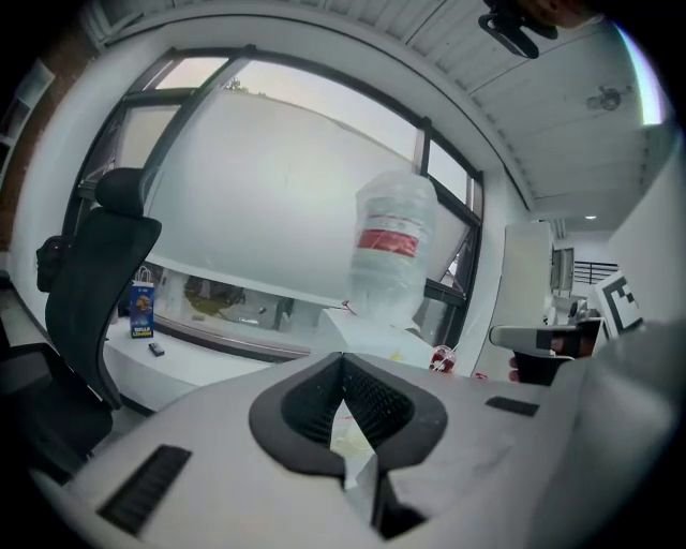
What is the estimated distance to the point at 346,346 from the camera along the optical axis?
32.5 cm

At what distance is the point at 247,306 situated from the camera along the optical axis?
844 millimetres

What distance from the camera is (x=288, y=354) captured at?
874mm

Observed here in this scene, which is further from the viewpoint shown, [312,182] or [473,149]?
[473,149]

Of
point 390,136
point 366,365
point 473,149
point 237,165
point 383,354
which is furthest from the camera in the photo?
point 473,149

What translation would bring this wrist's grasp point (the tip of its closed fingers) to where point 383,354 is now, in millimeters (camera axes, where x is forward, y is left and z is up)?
(239, -88, -134)

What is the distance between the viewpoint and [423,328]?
137.8 centimetres

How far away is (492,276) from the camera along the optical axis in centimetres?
112.9

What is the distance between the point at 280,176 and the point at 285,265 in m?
0.52

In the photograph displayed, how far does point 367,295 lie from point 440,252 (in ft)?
3.95

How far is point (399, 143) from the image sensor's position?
104.3 centimetres

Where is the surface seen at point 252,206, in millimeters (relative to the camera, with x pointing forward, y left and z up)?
(792, 495, 376)

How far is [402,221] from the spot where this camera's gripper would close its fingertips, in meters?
0.38

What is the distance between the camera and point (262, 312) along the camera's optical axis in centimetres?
87.4

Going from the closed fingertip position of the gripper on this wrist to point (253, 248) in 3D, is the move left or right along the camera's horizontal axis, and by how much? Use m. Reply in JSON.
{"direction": "left", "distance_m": 0.493}

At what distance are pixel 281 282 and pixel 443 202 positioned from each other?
4.695 ft

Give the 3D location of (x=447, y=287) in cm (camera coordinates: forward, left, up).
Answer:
(117.8, -85.9, -11.3)

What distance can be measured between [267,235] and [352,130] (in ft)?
3.08

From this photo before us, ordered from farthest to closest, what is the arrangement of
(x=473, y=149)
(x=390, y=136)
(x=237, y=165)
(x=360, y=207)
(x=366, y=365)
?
(x=473, y=149) > (x=390, y=136) > (x=237, y=165) > (x=360, y=207) > (x=366, y=365)

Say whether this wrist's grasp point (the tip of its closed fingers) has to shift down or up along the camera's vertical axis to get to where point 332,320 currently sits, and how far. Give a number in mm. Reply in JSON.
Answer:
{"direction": "down", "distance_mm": 72}

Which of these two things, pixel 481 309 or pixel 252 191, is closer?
pixel 252 191

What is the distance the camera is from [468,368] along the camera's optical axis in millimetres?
1076

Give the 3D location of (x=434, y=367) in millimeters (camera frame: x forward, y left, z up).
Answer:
(1060, -725, -729)

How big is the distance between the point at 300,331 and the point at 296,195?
81.7 cm

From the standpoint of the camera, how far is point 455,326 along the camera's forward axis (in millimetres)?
1331

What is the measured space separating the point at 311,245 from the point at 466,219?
1.47 m

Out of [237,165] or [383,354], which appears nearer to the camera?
[383,354]
